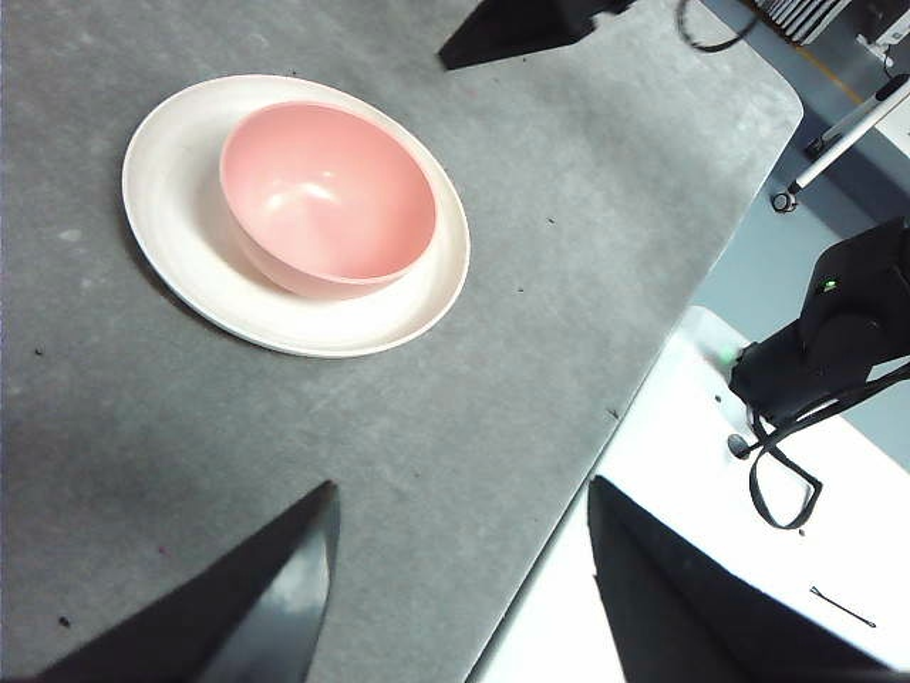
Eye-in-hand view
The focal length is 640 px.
I need to point straight at the white plate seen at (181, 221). How much left/right, how much up/down? No need to be exact. Left 16 centimeters, up 1 centimeter.
I need to point straight at the bowl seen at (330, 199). How much left/right, how much up/down? No need to be exact. Left 9 centimeters, up 1 centimeter.
what's the forward distance to the white plate from the fingertips along the gripper's axis
No need to be exact. 26 centimeters.
